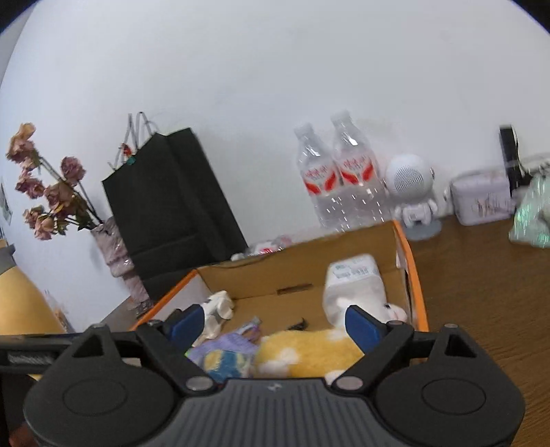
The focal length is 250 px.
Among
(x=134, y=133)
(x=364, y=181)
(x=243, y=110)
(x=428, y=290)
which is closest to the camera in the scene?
(x=428, y=290)

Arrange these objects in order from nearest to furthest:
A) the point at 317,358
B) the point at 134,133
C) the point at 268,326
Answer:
the point at 317,358
the point at 268,326
the point at 134,133

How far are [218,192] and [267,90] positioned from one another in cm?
22.9

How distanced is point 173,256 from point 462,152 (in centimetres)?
58.8

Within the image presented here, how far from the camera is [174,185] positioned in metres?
0.42

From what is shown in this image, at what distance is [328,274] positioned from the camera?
30.3 centimetres

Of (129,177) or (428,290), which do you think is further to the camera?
(129,177)

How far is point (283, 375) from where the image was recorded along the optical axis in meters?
0.16

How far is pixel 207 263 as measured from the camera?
46.8 cm

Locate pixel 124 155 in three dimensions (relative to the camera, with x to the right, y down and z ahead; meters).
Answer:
(-0.339, -0.206, 0.488)

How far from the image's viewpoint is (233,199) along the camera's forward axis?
1.733ft

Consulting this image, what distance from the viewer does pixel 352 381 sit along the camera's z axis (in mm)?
57

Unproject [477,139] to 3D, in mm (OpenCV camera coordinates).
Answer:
(361, -189, 316)

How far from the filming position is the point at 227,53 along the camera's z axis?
0.39 m

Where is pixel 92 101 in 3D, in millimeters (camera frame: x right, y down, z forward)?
(-543, -436, 534)

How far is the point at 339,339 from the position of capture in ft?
0.56

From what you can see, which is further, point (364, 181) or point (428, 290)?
point (364, 181)

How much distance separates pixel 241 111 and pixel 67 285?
131.8 centimetres

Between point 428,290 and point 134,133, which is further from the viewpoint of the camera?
point 134,133

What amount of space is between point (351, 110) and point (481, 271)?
32.3 cm

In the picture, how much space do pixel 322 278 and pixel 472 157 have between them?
0.35 meters

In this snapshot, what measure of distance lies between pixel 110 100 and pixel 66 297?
1.21m

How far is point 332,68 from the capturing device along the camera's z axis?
1.164 ft
